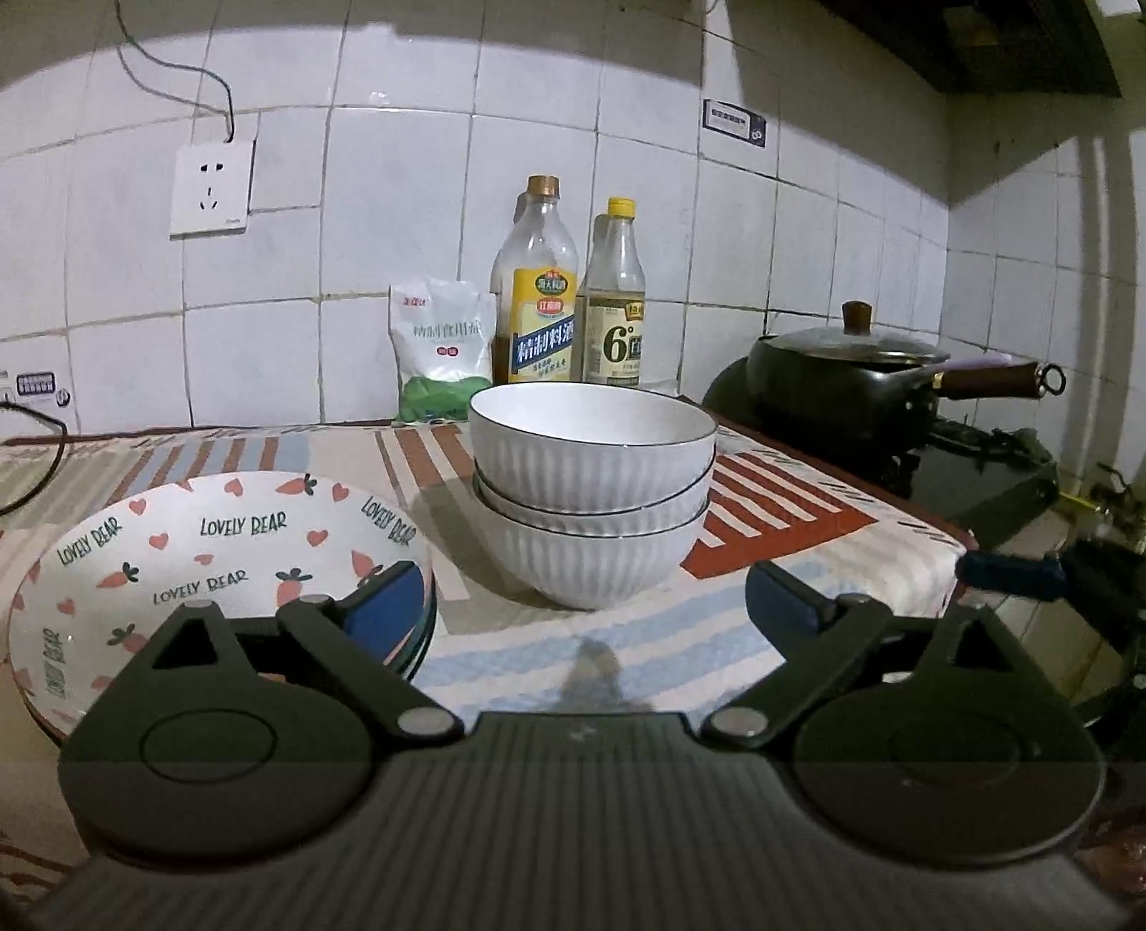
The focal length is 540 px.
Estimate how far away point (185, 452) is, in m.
0.399
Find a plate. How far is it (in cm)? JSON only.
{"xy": [248, 541], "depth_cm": 24.0}
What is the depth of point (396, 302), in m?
0.521
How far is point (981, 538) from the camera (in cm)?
51.8
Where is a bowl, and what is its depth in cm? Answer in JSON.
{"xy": [563, 447], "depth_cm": 20.3}
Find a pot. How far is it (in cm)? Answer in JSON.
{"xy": [833, 392], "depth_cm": 53.4}
